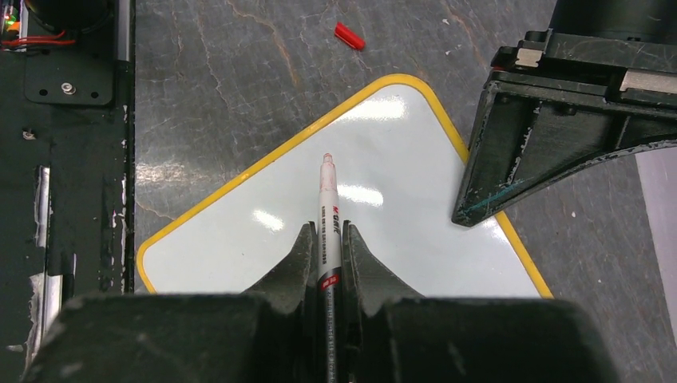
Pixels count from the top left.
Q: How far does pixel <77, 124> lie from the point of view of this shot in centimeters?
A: 32.3 centimeters.
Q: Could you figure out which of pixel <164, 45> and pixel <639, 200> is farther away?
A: Pixel <639, 200>.
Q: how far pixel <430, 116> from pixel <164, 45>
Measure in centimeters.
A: 30.5 centimeters.
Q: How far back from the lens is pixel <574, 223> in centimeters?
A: 48.0 centimeters.
